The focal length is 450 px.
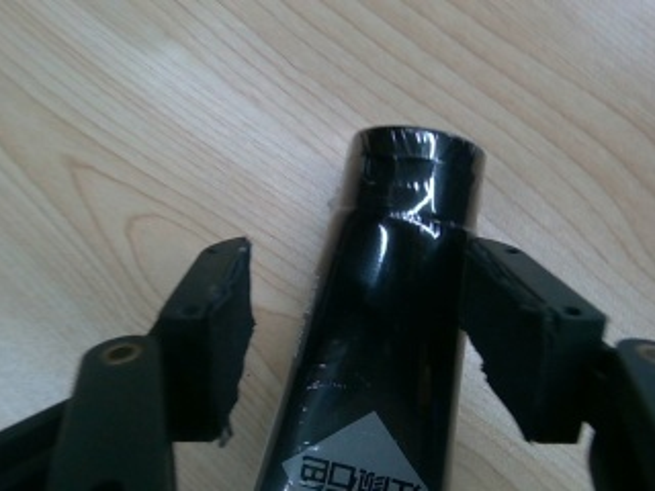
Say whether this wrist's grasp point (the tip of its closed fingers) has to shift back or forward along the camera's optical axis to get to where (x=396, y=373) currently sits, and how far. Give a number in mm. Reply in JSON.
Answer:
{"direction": "back", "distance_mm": 27}

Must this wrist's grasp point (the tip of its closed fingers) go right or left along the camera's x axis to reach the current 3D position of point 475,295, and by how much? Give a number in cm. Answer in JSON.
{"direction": "right", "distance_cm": 2.3}

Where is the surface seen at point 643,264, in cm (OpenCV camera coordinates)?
(10.3, 0.6, 14.7)

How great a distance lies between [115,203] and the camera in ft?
0.473

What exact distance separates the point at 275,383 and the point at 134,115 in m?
0.101

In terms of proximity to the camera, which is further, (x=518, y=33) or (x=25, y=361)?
(x=518, y=33)

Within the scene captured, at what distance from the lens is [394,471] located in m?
0.083

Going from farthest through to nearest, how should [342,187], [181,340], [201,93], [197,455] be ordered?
1. [201,93]
2. [197,455]
3. [342,187]
4. [181,340]

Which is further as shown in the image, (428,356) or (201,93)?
(201,93)

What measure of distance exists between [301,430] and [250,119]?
10.5 cm

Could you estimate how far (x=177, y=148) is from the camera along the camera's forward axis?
149mm

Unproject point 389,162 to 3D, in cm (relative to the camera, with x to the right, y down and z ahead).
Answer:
(1.3, -1.7, 9.2)

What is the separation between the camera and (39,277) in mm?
139

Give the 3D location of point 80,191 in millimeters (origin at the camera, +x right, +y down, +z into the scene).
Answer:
(-82, -18, 145)

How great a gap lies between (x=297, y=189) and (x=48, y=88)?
0.309 feet

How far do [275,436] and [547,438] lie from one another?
0.049m

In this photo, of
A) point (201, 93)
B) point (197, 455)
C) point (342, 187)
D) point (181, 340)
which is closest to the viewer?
point (181, 340)

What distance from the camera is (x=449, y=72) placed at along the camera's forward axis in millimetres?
157

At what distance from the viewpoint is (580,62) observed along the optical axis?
0.524 ft

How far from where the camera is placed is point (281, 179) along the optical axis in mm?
148

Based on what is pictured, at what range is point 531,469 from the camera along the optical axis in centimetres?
13.5

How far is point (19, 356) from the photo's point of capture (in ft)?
0.440

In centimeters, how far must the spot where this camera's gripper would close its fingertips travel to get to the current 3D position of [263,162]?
5.7

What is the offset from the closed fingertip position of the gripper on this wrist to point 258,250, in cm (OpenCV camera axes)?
(-2.9, -0.5, 3.1)

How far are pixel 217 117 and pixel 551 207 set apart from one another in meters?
0.116

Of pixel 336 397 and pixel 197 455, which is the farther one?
pixel 197 455
